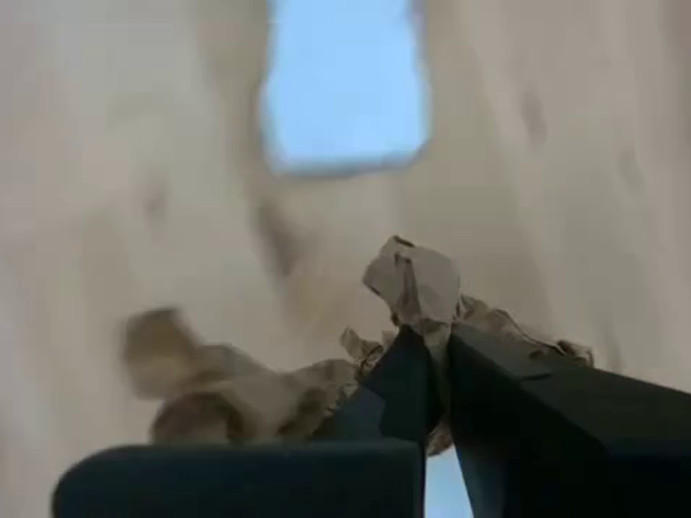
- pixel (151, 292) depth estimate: 0.163 m
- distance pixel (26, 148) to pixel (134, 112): 0.037 m
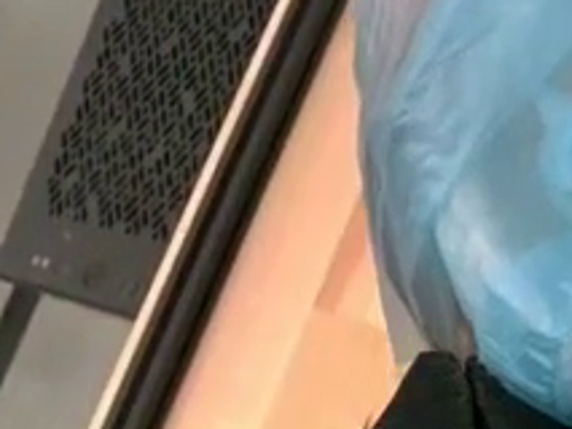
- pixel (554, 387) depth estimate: 0.091 m
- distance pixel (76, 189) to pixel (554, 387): 0.734 m
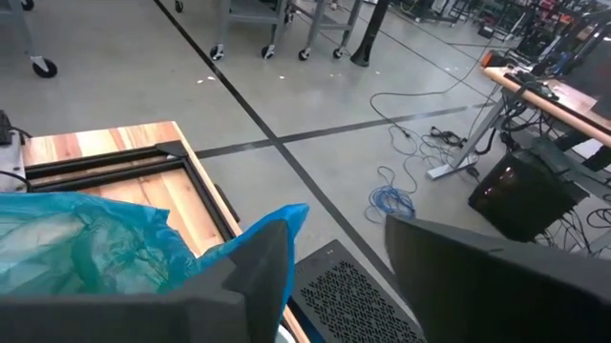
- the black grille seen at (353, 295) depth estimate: 0.830 m
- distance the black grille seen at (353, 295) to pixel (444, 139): 2.531 m
